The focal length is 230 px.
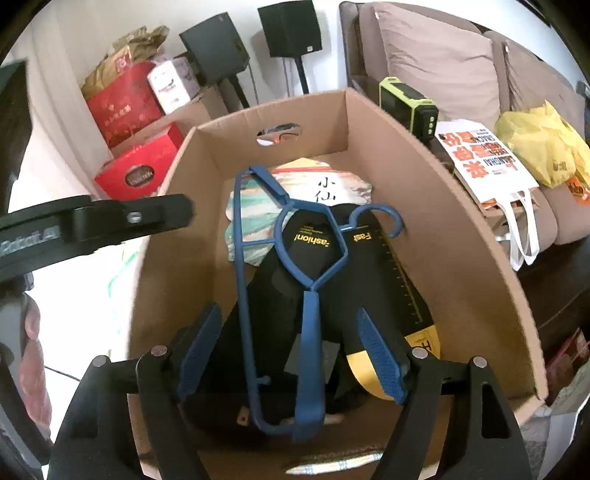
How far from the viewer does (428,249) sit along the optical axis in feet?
0.559

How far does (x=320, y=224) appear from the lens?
0.237 meters

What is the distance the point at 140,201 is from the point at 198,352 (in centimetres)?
7.3

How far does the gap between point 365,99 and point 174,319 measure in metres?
0.303

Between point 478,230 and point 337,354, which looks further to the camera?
point 337,354

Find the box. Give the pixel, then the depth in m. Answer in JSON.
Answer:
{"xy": [460, 221], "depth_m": 0.117}

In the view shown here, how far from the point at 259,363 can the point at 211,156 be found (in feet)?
0.950

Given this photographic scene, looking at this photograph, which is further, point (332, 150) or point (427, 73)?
point (427, 73)

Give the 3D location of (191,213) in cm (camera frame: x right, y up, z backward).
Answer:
(-5.4, 1.7, -11.7)

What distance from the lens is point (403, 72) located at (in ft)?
1.560

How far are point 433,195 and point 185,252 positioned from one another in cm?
22.0

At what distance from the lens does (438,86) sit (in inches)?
17.91

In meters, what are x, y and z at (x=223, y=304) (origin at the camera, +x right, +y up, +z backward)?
(-0.069, -0.062, -0.226)

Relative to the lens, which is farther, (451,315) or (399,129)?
(399,129)

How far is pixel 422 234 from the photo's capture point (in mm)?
177

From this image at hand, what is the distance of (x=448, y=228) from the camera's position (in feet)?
0.440

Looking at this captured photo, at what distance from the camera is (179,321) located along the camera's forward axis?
0.164m

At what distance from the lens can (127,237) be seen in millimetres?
86
